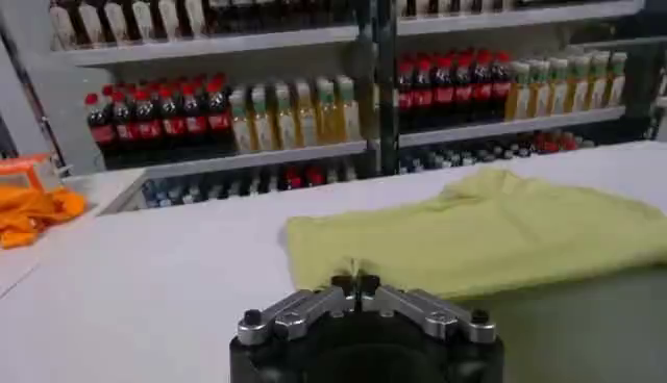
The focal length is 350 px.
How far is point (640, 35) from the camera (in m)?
1.21
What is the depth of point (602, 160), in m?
0.68
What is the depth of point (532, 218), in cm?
49.3
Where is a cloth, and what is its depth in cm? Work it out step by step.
Location: (490, 235)
Edges: (291, 266), (645, 203)
Size in the image = √((645 − 291)² + (266 − 203)²) = 360 px
Actual size ≈ 49.8 cm
Distance = focal length × actual size ÷ size in the image = 350 × 49.8 ÷ 360 = 48.4 cm
